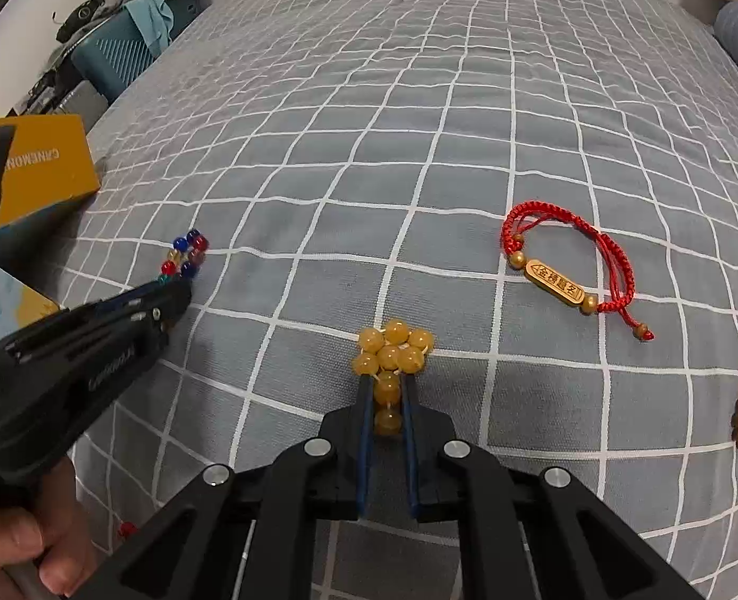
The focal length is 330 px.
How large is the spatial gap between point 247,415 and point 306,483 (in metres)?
0.079

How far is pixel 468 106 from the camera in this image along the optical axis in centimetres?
20.4

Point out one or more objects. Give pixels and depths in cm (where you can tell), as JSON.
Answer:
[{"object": "checked bedspread", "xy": [381, 145], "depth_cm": 19.5}, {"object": "amber bead bracelet", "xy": [392, 355]}]

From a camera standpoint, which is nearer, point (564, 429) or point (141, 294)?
point (564, 429)

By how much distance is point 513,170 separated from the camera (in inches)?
6.54

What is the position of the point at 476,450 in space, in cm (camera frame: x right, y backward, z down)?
(2.6, -7.1, 3.7)

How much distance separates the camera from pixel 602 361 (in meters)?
0.108

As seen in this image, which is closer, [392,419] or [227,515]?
[227,515]

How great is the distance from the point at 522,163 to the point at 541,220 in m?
0.048

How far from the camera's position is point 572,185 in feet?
0.503

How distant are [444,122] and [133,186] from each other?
30.7 cm

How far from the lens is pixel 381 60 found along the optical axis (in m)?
0.270

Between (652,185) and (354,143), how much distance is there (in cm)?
20.6

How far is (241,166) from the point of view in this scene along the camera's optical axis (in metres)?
0.217

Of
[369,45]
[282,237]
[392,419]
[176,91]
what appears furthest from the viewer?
[176,91]

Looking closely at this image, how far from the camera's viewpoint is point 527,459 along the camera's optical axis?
9.9 cm

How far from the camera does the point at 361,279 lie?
149mm

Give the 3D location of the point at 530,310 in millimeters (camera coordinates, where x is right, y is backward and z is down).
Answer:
(68, -125, 4)
